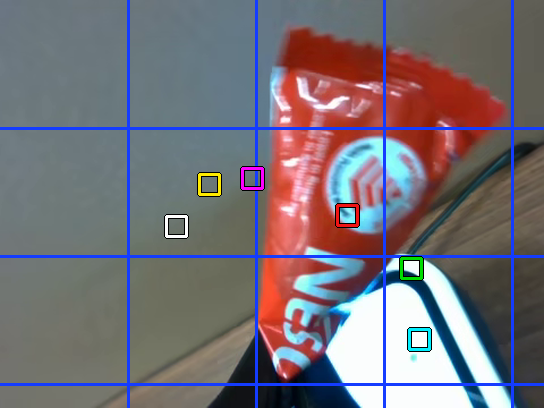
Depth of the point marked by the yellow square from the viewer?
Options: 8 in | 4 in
8 in

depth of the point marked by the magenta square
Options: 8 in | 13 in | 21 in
8 in

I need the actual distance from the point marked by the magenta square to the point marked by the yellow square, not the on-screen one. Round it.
1 in

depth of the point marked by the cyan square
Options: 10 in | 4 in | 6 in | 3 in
6 in

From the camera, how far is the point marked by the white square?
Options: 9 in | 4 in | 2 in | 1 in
9 in

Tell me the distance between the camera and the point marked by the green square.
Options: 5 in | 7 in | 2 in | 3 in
7 in

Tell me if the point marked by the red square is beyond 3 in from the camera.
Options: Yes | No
No

